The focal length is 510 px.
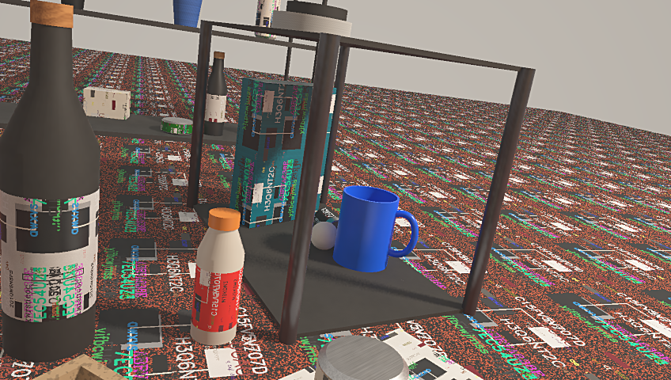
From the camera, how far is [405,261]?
80.0 centimetres

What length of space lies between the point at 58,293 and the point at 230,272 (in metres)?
0.147

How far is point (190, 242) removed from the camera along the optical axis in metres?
0.746

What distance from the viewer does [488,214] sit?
2.047ft

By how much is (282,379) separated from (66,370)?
0.652 ft

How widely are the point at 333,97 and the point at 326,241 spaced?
0.261 meters

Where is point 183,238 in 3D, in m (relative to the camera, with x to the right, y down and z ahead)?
(-0.223, 0.072, 0.756)

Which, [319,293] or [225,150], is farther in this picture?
[225,150]

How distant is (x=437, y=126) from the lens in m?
2.633

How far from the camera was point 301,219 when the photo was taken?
0.496 meters

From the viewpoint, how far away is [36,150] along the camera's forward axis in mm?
400

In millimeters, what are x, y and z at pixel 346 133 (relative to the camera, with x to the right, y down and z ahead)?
(41, -215, 1949)

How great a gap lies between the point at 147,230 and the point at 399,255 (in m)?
0.374

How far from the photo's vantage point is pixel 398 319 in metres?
0.610

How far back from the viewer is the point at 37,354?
44.6cm

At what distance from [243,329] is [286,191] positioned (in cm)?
34.3

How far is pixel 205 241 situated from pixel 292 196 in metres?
0.383

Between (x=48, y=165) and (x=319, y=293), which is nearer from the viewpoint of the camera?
(x=48, y=165)

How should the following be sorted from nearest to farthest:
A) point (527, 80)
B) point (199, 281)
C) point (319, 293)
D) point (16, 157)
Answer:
point (16, 157), point (199, 281), point (527, 80), point (319, 293)

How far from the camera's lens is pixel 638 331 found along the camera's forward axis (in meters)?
0.688

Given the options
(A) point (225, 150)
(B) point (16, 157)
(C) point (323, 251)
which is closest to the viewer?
(B) point (16, 157)

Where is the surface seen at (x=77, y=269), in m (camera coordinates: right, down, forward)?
(-0.223, 0.069, 0.444)

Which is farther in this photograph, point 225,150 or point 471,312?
point 225,150
